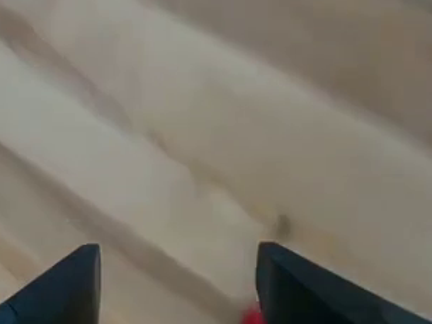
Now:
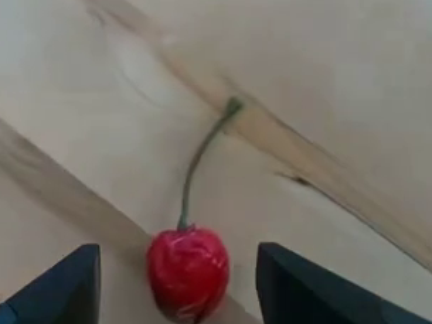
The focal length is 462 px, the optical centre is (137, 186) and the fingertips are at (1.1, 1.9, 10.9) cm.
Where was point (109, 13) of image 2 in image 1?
[202, 175]
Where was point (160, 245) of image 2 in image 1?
[246, 312]
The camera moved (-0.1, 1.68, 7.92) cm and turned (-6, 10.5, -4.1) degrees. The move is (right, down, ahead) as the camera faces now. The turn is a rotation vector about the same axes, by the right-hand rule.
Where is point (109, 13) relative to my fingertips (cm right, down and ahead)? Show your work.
Same point in image 1: (202, 175)
Lens distortion: small
Corrected for the turn = (202, 175) rotated by (6, -10.5, 4.1) degrees = (119, 128)
Parallax in y = 128 − 13 = 115 px
Pixels from centre = 128 − 186 = -58 px
Depth = (focal length × move down − pixels from centre × move ahead) ÷ parallax = (462 × 1.68 − (-58) × 7.92) ÷ 115 = (776.16 − (-459.36)) ÷ 115 = 1235.52 ÷ 115 = 10.7 cm
Right of the camera = (x − centre x) × depth ÷ focal length = (109 − 137) × 10.7 ÷ 462 = -0.6 cm
Down from the camera = (y − centre y) × depth ÷ focal length = (13 − 186) × 10.7 ÷ 462 = -4.0 cm
From the fingertips = (right, down, depth) − fingertips = (-0.6, -4.0, 10.7) − (1.1, 1.9, 10.9) = (-1.7, -5.9, -0.2) cm
Would closing now pinch that exact spot? no
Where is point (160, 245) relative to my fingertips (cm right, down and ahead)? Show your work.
Same point in image 1: (246, 312)
Lens distortion: small, but there's too little parallax to triangulate reliably
Depth ≈ 11.5 cm
Right of the camera = (x − centre x) × depth ÷ focal length = (160 − 137) × 11.5 ÷ 462 = 0.6 cm
Down from the camera = (y − centre y) × depth ÷ focal length = (245 − 186) × 11.5 ÷ 462 = 1.5 cm
From the fingertips = (right, down, depth) − fingertips = (0.6, 1.5, 11.5) − (1.1, 1.9, 10.9) = (-0.5, -0.4, 0.6) cm
Would closing now pinch that exact spot? maybe
